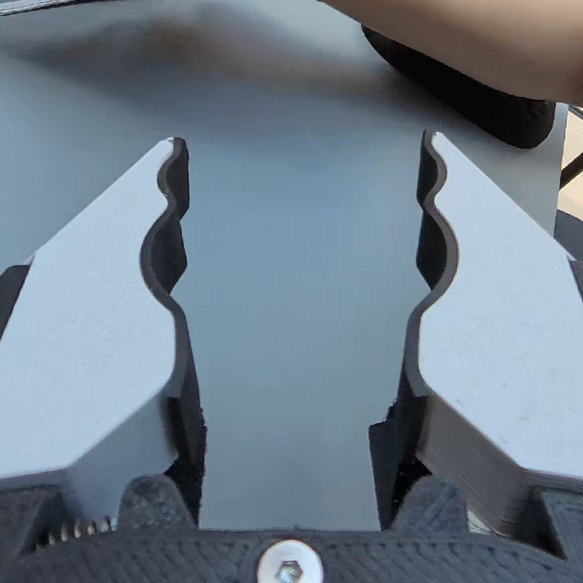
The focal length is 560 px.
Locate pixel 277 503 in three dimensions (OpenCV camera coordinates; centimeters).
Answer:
(-0.5, 8.4, 25.5)

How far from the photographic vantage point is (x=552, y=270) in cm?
8.9

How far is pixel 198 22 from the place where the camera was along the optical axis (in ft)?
1.11

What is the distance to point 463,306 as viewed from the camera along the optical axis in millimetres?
84

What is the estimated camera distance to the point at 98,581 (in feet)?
0.18

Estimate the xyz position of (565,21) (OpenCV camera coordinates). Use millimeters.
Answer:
(183, -181, 338)

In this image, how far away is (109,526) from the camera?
7.6 cm

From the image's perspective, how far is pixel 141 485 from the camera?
6.6 centimetres

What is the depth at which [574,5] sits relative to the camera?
0.34 metres

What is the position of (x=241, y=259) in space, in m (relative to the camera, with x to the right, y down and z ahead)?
(-0.025, -0.020, 0.289)

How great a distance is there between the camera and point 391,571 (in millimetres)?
56

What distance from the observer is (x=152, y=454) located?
0.08m
